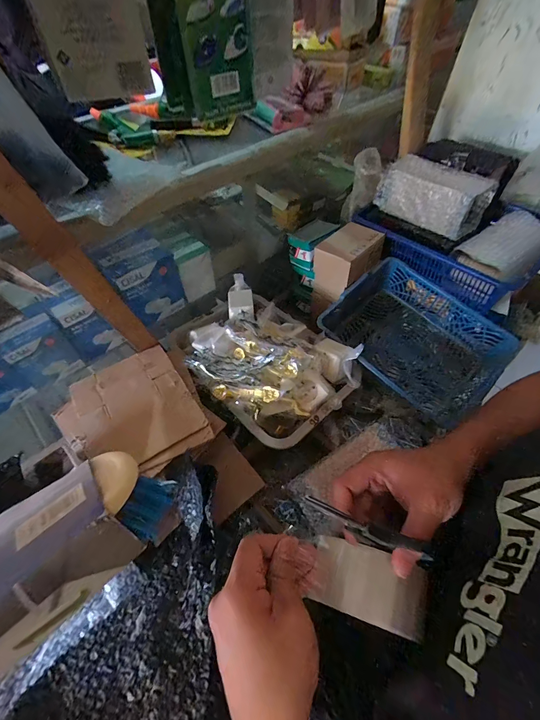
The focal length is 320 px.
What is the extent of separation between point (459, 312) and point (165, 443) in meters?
0.574

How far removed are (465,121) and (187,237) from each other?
24.37 inches

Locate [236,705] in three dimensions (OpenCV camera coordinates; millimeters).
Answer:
(-19, 197, 186)

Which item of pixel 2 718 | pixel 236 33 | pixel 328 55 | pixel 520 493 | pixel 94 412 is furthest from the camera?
pixel 328 55

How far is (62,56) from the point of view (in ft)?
1.022

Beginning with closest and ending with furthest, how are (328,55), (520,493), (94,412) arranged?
(520,493), (94,412), (328,55)

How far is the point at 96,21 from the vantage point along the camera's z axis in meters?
0.293

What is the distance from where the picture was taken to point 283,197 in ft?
2.271

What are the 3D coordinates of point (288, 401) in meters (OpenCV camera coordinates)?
(0.029, 0.067, 0.523)

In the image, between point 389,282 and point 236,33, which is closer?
point 236,33

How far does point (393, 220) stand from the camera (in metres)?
0.652

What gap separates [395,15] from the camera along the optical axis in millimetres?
637

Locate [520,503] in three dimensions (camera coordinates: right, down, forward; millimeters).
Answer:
(162, 93, 210)

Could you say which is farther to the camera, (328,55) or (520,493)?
(328,55)

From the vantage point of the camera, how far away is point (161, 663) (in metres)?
0.277

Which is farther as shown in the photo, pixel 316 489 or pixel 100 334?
pixel 100 334

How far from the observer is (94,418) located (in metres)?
0.489

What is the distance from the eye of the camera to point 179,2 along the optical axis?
341 millimetres

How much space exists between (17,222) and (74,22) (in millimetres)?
189

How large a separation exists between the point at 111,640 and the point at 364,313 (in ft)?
2.083

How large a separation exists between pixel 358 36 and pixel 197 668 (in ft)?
3.039

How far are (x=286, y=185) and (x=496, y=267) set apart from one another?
1.432ft

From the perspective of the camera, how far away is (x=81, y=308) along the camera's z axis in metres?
0.499
